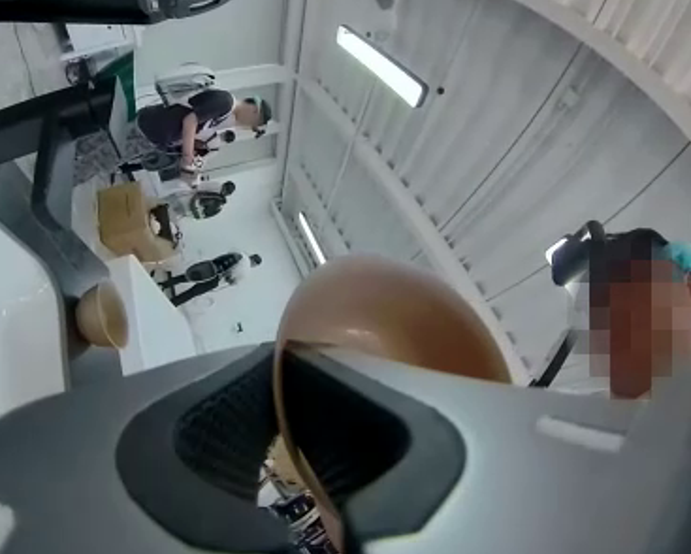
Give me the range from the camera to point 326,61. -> 2743 mm or so.
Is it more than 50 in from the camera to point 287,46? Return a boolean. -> true
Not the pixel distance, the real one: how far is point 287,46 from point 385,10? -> The distance is about 1874 mm.
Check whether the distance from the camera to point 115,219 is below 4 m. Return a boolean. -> true
